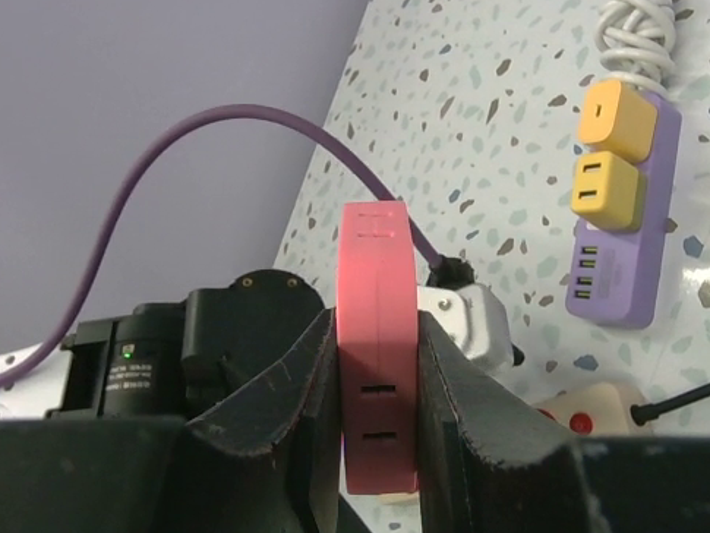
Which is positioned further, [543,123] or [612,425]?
[543,123]

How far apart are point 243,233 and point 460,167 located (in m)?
0.423

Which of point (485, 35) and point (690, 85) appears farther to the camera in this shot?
point (485, 35)

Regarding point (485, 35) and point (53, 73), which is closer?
point (485, 35)

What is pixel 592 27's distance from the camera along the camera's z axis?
0.474 m

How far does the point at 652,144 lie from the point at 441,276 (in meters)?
0.188

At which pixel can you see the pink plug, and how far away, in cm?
(376,274), 11.7 cm

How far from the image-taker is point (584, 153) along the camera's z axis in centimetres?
45.0

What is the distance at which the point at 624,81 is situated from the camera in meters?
0.387

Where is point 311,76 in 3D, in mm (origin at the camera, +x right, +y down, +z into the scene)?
(-66, -288, 873)

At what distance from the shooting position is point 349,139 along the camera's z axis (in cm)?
77.5

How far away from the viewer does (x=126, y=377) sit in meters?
0.315

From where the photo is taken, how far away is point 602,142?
1.156 feet

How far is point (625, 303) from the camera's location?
0.358 meters

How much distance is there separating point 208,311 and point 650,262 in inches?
10.99

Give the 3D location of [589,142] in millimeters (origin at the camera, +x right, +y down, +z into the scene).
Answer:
(150, -79, 360)

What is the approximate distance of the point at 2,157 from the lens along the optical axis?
2.354 ft
